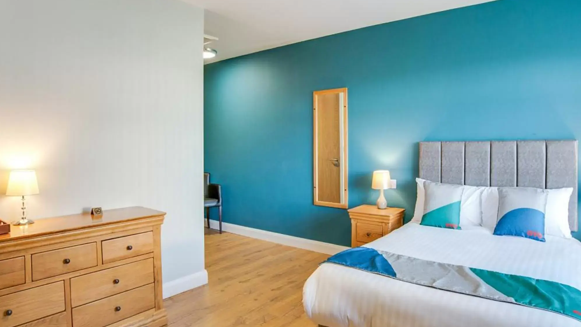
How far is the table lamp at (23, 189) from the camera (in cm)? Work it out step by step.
Edge pixels: (22, 169), (22, 226)
Actual size ≈ 36.1 cm
Size in the image = 226 - 169 = 57 px
Focal length ≈ 360 px
Distance = focal length × actual size / size in the image = 360 × 36.1 / 57 = 228.0 cm
